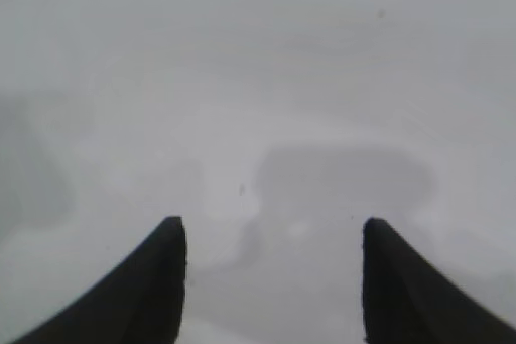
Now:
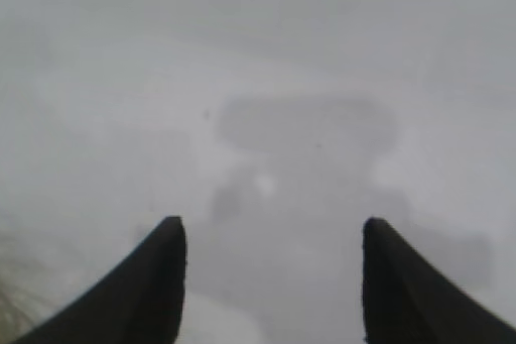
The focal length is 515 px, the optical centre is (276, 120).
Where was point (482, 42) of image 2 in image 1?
[514, 111]
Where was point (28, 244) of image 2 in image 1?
hidden
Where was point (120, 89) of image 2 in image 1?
[165, 168]
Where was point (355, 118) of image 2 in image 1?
[392, 190]
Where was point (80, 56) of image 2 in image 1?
[128, 139]
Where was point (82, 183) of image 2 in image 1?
hidden
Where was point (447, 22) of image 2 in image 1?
[478, 92]
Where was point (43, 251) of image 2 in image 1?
hidden
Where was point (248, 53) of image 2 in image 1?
[285, 130]
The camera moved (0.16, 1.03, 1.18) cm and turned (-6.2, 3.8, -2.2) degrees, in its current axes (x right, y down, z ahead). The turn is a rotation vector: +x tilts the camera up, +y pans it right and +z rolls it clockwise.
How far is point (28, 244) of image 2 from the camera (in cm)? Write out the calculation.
In image 1: hidden, so can't triangulate
Depth ≈ 27.6 cm
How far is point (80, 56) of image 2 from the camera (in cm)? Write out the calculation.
In image 1: (128, 139)
Lens distortion: small
Without the rotation = (128, 139) rotated by (6.2, -3.8, 2.2) degrees = (90, 76)
Parallax in y = 76 - 56 = 20 px
Pixels from centre = 76 - 120 = -44 px
Depth = (focal length * move down - pixels from centre * move ahead) / parallax = (515 * 1.03 - (-44) * 1.18) / 20 = (530.45 - (-51.92)) / 20 = 582.37 / 20 = 29.1 cm
